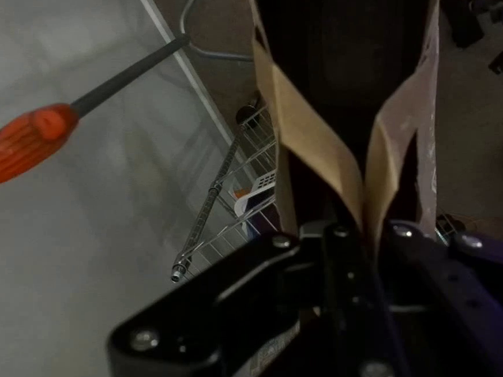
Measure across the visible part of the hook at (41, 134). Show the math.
Real size ≈ 2.4 cm
Opposite edges: (28, 112), (53, 153)
Size in pixels = sqrt((53 - 28)^2 + (153 - 112)^2) = 48 px
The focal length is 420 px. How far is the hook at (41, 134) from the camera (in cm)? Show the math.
Distance = focal length * real size / size in pixels = 420 * 2.4 / 48 = 21.0 cm
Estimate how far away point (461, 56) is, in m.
1.460
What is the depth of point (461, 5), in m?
1.359
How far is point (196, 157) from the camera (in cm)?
130.3
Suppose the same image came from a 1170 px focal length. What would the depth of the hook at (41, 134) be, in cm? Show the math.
Distance = focal length * real size / size in pixels = 1170 * 2.4 / 48 = 58.5 cm
